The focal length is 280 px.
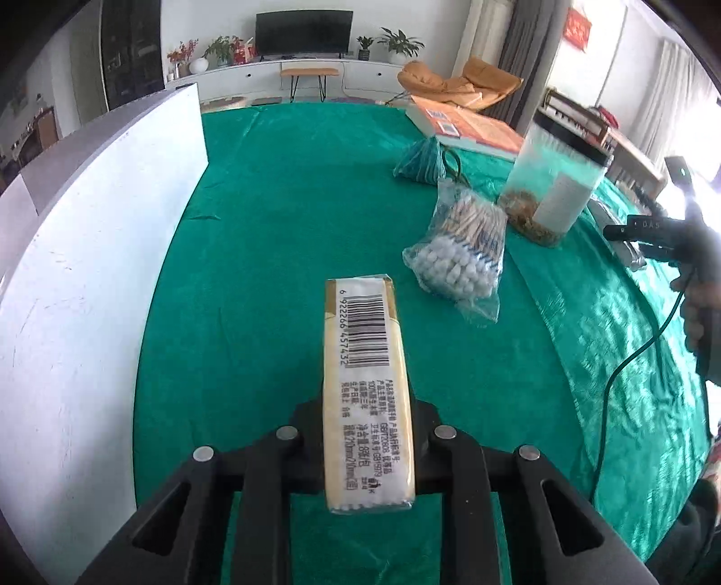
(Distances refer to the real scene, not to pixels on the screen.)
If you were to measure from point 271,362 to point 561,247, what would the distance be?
11.80 inches

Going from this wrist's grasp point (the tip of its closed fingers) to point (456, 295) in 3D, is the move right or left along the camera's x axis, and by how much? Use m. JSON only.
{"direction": "right", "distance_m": 0.058}

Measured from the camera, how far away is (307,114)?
33.8 centimetres

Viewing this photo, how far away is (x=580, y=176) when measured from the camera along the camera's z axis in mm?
158

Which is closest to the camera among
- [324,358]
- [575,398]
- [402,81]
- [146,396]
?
[324,358]

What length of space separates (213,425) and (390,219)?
0.193 metres

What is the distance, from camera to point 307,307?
16.3 cm

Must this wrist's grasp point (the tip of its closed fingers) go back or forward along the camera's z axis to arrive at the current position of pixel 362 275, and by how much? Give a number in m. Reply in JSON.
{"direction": "forward", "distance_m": 0.051}

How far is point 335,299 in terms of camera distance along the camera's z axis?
0.328ft

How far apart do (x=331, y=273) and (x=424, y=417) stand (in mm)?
118

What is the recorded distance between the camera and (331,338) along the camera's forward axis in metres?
0.091

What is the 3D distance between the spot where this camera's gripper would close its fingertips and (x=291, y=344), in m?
0.046

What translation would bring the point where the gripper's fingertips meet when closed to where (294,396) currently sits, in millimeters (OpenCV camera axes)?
(-35, 10, 3)

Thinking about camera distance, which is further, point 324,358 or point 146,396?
point 146,396

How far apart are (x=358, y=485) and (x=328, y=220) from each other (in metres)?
0.187

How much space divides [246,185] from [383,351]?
223 millimetres

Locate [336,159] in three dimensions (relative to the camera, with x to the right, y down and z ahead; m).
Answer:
(-0.029, -0.159, 0.265)

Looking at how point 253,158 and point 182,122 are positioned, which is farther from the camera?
point 253,158

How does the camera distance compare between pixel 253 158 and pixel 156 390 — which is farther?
pixel 253 158

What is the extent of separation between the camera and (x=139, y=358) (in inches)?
4.96

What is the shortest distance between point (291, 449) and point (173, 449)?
9.1cm

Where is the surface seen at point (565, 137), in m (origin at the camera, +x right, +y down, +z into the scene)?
(0.164, -0.140, 0.148)

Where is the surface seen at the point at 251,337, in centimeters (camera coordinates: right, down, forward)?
(-6.4, 1.6, 14.8)

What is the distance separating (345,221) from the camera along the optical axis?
21.0cm

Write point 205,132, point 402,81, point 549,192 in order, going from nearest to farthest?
1. point 549,192
2. point 205,132
3. point 402,81

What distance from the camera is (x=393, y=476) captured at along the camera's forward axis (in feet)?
0.212

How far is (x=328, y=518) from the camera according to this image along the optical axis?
0.102 meters
